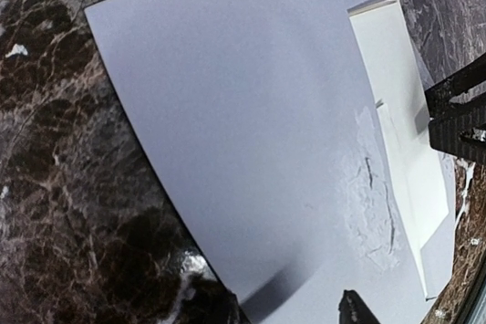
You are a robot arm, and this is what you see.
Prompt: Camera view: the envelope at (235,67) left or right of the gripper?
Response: left

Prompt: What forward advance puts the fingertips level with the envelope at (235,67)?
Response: about 3.2 centimetres

